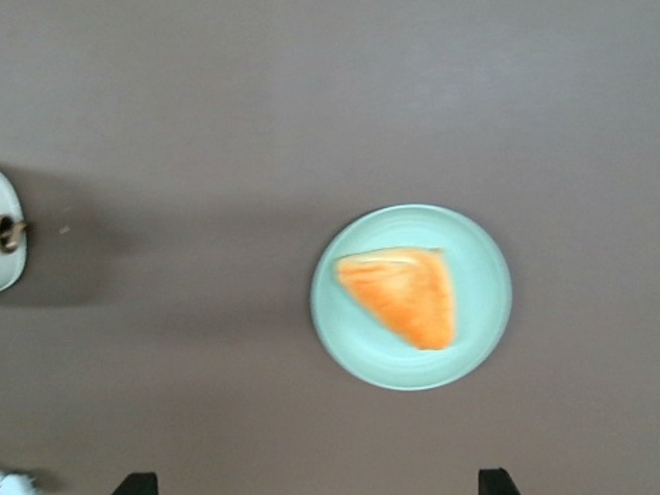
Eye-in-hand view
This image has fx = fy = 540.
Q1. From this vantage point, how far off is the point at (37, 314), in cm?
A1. 60.1cm.

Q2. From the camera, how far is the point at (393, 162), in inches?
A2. 21.5in.

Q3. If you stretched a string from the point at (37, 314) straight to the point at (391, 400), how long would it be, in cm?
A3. 40.0cm.

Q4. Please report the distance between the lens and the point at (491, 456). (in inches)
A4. 23.7in.

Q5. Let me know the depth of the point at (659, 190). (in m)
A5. 0.535m.

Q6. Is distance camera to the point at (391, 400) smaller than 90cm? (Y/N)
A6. Y.

